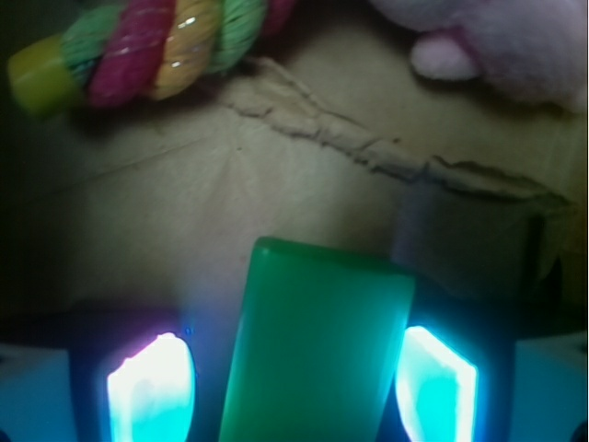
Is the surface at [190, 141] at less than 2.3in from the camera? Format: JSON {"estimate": false}
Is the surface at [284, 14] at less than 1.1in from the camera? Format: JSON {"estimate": false}
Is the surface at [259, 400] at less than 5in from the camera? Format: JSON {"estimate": true}
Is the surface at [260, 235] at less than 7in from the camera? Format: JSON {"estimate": true}
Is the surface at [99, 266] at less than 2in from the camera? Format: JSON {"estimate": false}
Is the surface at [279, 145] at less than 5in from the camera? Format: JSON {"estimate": true}
